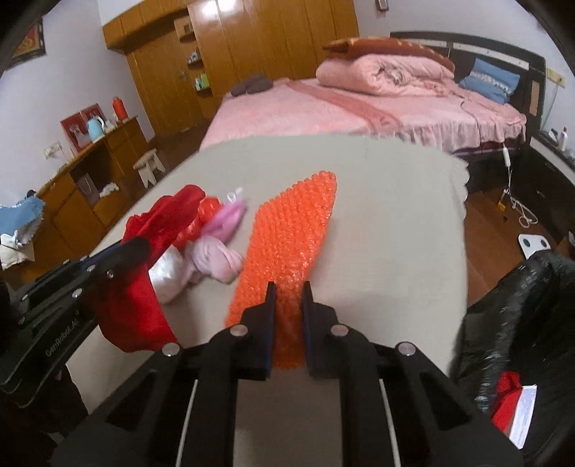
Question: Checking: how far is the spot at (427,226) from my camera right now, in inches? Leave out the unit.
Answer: 8.3

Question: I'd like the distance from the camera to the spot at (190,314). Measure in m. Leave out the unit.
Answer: 0.191

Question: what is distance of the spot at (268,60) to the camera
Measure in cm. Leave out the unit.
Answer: 228.5

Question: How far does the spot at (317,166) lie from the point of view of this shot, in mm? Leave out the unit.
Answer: 326

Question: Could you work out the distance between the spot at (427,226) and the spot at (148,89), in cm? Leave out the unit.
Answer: 410.7

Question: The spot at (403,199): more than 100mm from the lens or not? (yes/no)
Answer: yes

